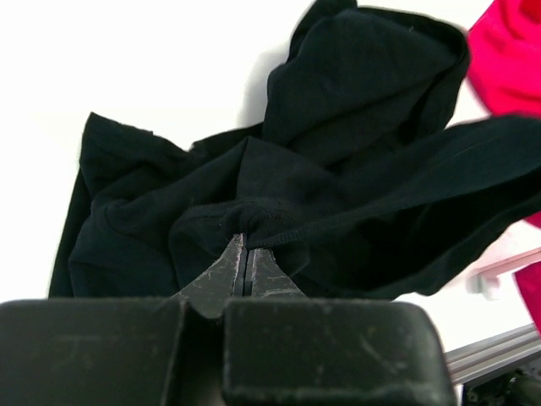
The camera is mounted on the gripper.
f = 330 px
Moving forward 0.02m along where it's aimed, does the hand stay short of the plain black cloth t-shirt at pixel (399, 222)? (yes/no)
yes
Determine the left-right offset of the plain black cloth t-shirt from the fingertips.
right 0.093m
